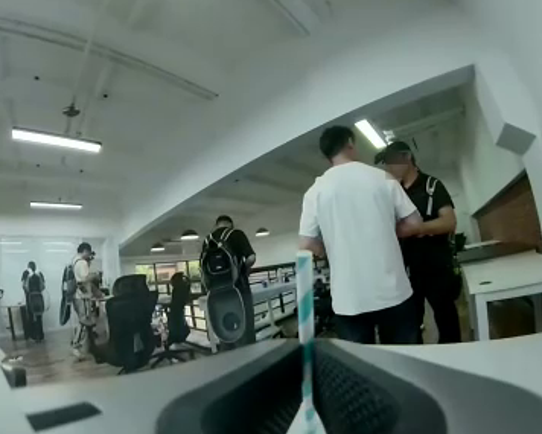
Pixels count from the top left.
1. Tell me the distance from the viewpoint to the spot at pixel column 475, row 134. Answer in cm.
The depth is 236 centimeters.
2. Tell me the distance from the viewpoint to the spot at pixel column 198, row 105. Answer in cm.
Close to 336 centimeters.
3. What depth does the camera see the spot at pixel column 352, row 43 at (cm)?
About 170 centimeters.
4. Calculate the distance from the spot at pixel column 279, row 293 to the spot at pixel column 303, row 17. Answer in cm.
Just about 312 centimeters.
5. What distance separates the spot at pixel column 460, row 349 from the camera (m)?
Maybe 0.40 meters.
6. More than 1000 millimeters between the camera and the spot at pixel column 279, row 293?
yes
